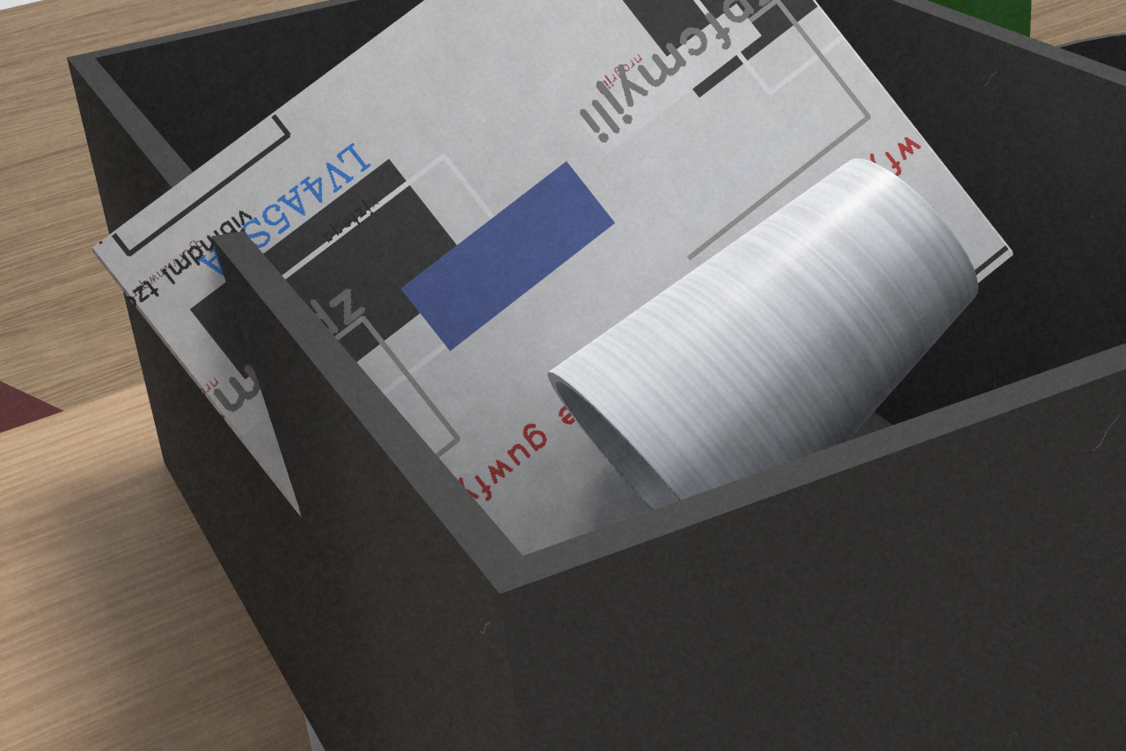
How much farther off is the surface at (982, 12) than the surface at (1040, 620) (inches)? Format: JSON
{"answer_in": 108.0}
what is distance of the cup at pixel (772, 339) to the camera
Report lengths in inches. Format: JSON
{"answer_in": 15.6}
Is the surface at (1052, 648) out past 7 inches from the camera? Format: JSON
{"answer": true}
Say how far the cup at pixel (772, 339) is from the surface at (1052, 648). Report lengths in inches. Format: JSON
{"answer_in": 3.7}
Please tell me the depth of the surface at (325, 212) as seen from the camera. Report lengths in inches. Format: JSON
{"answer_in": 17.7}
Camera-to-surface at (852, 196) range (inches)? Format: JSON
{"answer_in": 16.2}
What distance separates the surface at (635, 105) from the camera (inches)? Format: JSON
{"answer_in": 18.1}
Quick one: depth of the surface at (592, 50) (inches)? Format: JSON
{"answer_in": 18.1}
